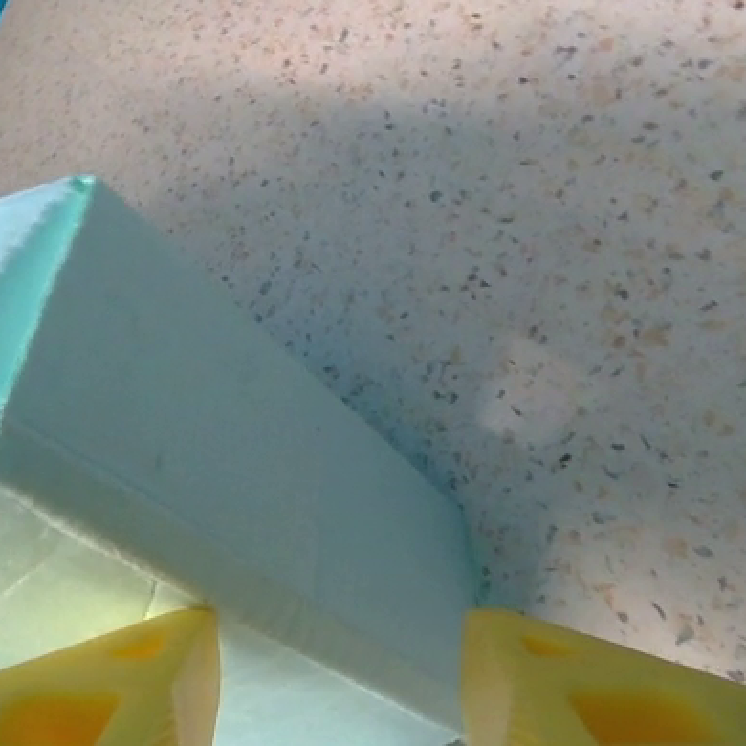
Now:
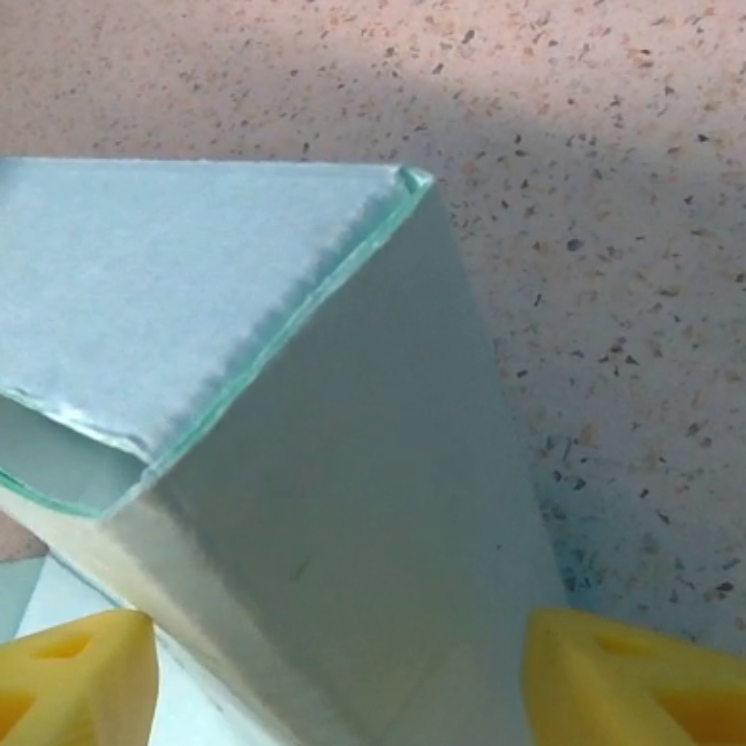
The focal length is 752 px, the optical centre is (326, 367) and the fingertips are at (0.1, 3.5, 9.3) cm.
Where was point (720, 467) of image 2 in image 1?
[555, 358]
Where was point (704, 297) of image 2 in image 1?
[534, 216]
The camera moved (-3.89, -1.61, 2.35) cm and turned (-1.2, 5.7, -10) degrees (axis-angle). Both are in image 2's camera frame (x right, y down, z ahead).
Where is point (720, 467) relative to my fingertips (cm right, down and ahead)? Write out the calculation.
In image 1: (555, 358)
Lens distortion: small
Without the rotation = (555, 358) rotated by (1.2, -5.7, 10) degrees = (475, 375)
Shift in x = 475 - 720 = -245 px
Pixels from centre = 475 - 326 = 149 px
Depth = (focal length * move right - pixels from centre * move ahead) / shift = (752 * (-3.89) - 149 * 2.35) / (-245) = (-2925.28 - 350.15) / (-245) = -3275.43 / (-245) = 13.4 cm
Right of the camera = (x - centre x) * depth / focal length = (720 - 326) * 13.4 / 752 = 7.0 cm
Down from the camera = (y - centre y) * depth / focal length = (467 - 367) * 13.4 / 752 = 1.8 cm
From the fingertips = (right, down, depth) - fingertips = (7.0, 1.8, 13.4) - (0.1, 3.5, 9.3) = (6.9, -1.7, 4.1) cm
Is that point where the fingertips would close? no
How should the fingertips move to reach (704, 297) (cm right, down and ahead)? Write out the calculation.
In image 1: (534, 216)
Lens distortion: small
Without the rotation = (534, 216) rotated by (1.2, -5.7, 10) degrees = (480, 235)
Shift in x = 480 - 704 = -224 px
Pixels from centre = 480 - 326 = 154 px
Depth = (focal length * move right - pixels from centre * move ahead) / shift = (752 * (-3.89) - 154 * 2.35) / (-224) = (-2925.28 - 361.9) / (-224) = -3287.18 / (-224) = 14.7 cm
Right of the camera = (x - centre x) * depth / focal length = (704 - 326) * 14.7 / 752 = 7.4 cm
Down from the camera = (y - centre y) * depth / focal length = (297 - 367) * 14.7 / 752 = -1.4 cm
From the fingertips = (right, down, depth) - fingertips = (7.4, -1.4, 14.7) - (0.1, 3.5, 9.3) = (7.3, -4.9, 5.4) cm
Is that point where the fingertips would close? no
